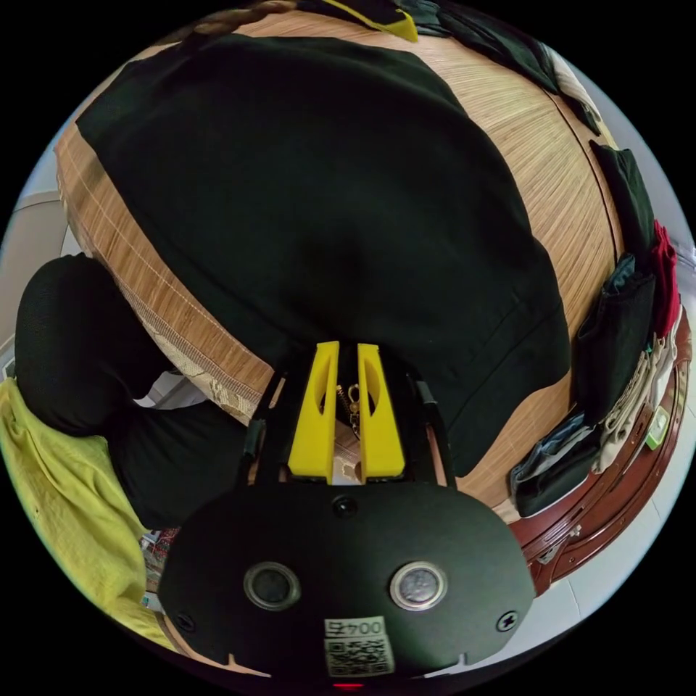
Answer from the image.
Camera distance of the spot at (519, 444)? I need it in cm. 42.1 cm or so.
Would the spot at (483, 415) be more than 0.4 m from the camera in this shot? No
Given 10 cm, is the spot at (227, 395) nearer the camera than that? No
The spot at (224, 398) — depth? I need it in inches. Looks like 9.7 in.
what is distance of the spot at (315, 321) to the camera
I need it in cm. Around 19.8 cm.
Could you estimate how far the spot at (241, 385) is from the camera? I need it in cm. About 23.2 cm from the camera.
